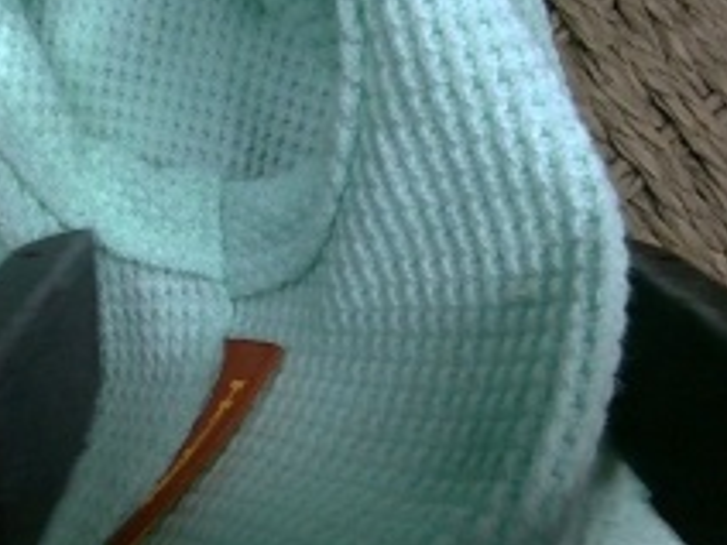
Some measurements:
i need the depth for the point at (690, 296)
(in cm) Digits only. 7.9
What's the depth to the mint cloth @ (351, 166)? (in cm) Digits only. 8.0
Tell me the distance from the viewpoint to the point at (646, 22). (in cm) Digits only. 12.4
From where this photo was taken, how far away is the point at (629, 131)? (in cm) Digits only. 12.4
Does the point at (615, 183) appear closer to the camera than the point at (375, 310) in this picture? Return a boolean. False
